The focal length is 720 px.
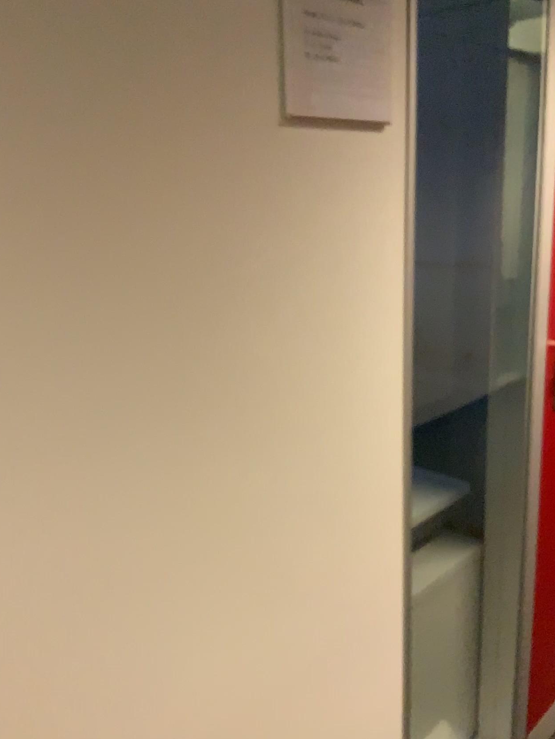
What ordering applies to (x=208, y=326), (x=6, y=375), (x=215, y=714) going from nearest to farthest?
(x=6, y=375) → (x=208, y=326) → (x=215, y=714)

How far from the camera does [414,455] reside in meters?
2.72

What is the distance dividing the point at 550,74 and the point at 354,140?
64cm

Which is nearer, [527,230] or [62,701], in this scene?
[62,701]

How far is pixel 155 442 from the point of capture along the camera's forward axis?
80cm

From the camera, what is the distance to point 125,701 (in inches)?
32.4

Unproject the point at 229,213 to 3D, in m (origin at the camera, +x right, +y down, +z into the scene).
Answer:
(-0.06, -0.18, 0.83)

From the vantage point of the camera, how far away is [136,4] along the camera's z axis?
69 centimetres

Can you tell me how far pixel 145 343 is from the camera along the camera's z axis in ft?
2.52

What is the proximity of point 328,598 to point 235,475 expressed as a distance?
306 millimetres

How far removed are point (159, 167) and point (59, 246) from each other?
5.7 inches

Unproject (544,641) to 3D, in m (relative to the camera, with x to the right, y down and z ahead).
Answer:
(0.70, 0.71, 1.88)

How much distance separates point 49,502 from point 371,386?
0.53 meters

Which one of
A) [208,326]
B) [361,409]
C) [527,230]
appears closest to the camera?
[208,326]

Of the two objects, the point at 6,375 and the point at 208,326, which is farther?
the point at 208,326

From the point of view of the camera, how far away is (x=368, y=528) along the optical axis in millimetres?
1135

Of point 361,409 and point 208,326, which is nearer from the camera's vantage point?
point 208,326

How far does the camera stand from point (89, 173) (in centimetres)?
69

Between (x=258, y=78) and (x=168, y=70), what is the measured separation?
0.43ft

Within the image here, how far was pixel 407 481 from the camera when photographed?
4.41 ft

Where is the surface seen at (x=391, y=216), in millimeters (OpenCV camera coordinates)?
(171, -229, 1065)

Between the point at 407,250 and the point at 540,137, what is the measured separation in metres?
0.49

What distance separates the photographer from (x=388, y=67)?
1.00m
